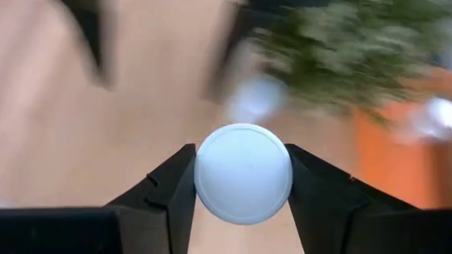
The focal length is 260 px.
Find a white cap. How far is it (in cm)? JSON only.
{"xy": [242, 178], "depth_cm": 9.2}
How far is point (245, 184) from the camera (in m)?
0.09
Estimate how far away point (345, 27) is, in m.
0.17
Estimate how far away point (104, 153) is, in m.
0.28
